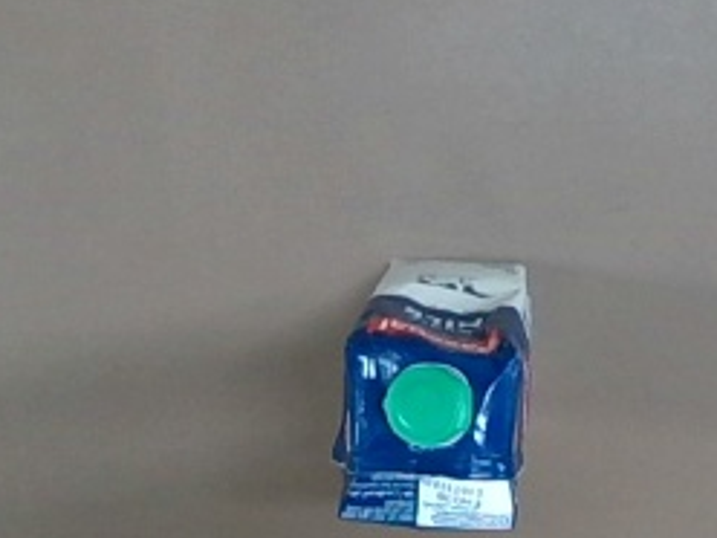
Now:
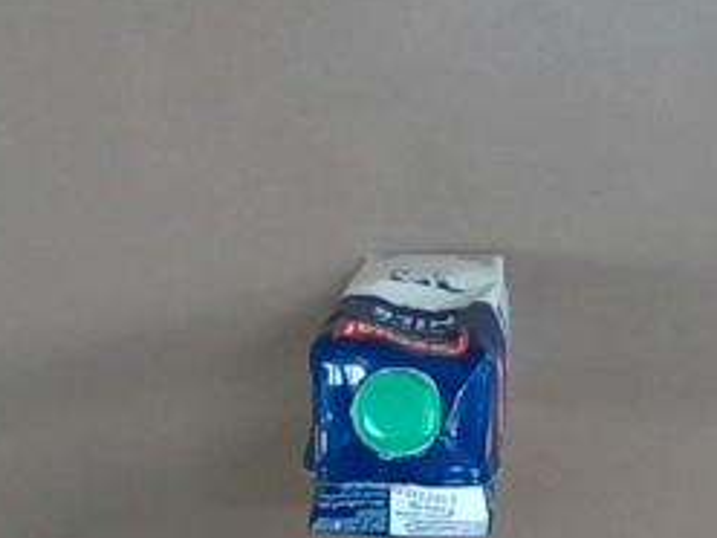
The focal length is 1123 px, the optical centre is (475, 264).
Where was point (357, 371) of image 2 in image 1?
[390, 365]
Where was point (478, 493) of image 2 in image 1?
[504, 487]
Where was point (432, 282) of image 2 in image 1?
[458, 286]
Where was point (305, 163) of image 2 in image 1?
[334, 168]
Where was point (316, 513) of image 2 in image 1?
[346, 502]
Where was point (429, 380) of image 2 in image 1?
[461, 376]
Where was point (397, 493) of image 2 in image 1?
[426, 484]
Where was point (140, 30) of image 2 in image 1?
[179, 33]
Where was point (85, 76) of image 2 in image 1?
[123, 76]
